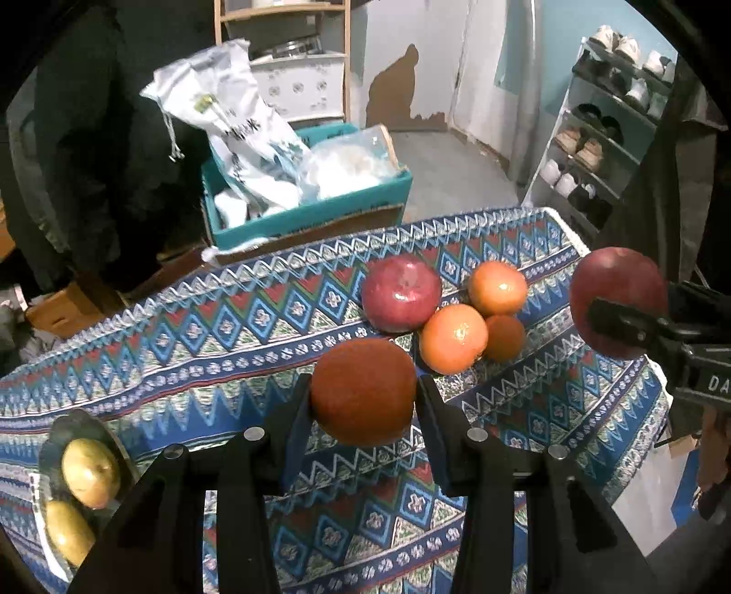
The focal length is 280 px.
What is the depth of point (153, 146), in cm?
32.2
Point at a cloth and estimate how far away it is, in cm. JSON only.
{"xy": [194, 366], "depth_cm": 21.3}
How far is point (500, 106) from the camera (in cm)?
113.1
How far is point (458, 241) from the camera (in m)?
0.329
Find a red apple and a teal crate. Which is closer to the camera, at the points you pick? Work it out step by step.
Red apple: at (402, 289), depth: about 22.8 cm
Teal crate: at (392, 193), depth: about 45.2 cm
Comparison: 22.8 < 45.2
Answer: red apple
